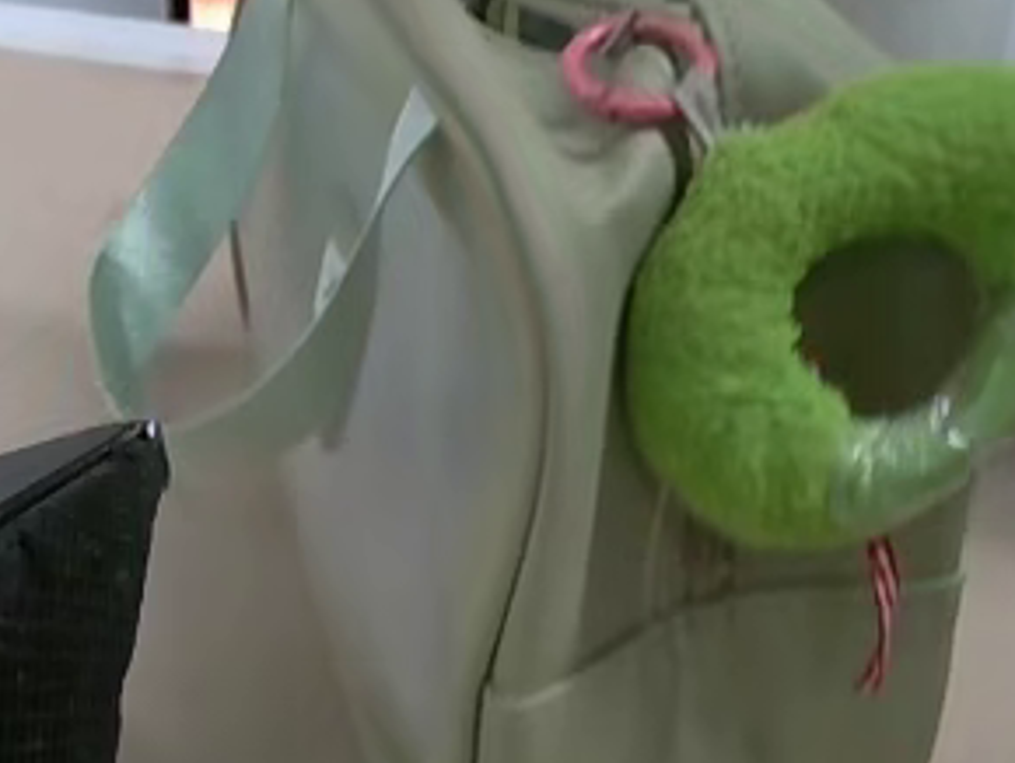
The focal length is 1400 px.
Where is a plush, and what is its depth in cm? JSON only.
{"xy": [985, 162], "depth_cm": 20.1}
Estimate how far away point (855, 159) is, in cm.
20.1
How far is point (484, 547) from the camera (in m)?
0.21
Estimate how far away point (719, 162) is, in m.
0.20
